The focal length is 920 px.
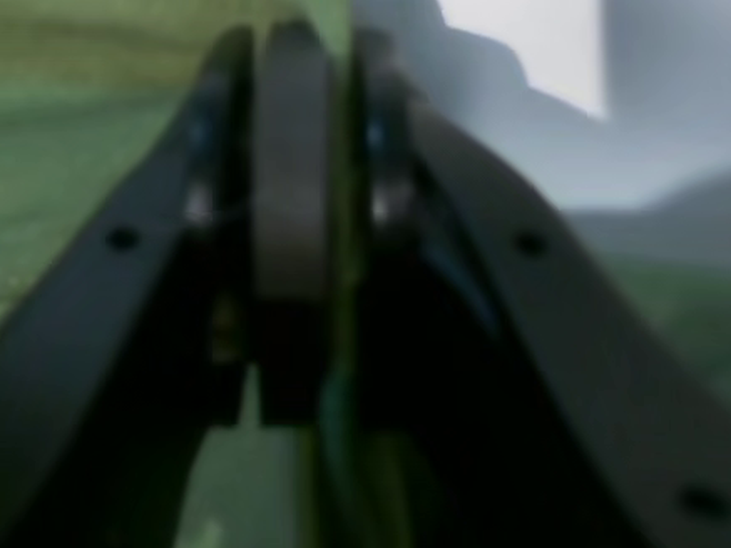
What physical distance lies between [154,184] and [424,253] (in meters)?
0.027

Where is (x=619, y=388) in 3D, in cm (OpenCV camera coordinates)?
(1.8, 0.8, 6.9)

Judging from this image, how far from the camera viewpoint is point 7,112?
141mm

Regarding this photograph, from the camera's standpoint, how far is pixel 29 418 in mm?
64

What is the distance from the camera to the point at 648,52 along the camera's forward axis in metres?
0.122

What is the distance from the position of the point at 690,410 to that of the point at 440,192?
33 millimetres

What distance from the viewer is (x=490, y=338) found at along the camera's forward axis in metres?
0.078

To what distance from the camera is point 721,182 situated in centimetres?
12.7

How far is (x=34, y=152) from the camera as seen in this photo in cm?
14.2

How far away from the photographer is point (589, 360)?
0.234ft

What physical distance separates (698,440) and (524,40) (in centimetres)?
7.6

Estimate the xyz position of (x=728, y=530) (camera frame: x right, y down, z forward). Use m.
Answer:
(0.022, 0.015, 0.058)

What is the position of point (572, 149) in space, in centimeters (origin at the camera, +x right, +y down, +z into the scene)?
(2.9, -1.8, 13.1)

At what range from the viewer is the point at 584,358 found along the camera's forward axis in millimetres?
72

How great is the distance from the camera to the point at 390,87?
0.101 meters
